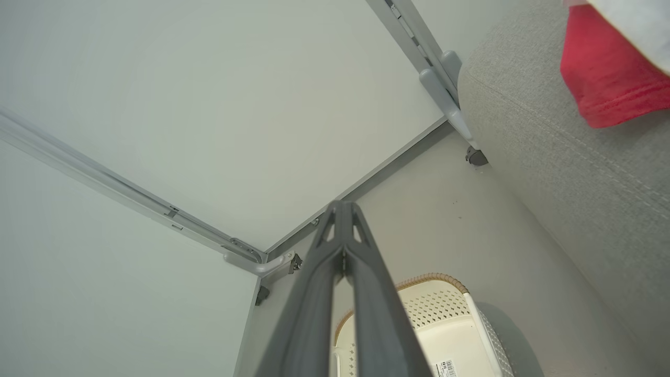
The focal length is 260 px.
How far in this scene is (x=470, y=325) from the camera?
1.547 ft

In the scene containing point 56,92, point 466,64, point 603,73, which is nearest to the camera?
point 603,73

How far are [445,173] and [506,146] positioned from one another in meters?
0.445

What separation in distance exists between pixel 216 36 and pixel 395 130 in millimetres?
561

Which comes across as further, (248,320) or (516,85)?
(248,320)

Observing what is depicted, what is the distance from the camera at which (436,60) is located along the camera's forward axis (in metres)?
0.683

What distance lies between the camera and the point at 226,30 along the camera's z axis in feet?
2.087

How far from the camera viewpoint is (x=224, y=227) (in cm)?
105.6

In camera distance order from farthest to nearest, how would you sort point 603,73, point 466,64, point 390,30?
point 390,30, point 466,64, point 603,73

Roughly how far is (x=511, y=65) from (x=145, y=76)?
850mm

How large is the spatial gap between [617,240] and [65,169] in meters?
1.209

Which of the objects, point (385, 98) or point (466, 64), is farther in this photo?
point (385, 98)

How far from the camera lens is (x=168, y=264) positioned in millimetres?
823

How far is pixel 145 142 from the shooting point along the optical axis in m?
0.813

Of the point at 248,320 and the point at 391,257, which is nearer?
the point at 391,257

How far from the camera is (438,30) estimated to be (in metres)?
0.640

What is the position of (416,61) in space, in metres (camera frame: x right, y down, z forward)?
(0.222, -0.341, 0.688)

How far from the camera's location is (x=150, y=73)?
689 millimetres

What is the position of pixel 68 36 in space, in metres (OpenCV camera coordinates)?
(-0.690, -0.391, 0.623)

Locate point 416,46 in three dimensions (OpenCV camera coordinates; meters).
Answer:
(0.217, -0.370, 0.669)

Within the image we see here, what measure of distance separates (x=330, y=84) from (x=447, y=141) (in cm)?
41.0

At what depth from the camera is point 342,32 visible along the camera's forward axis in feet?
2.115

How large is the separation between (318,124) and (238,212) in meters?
0.490
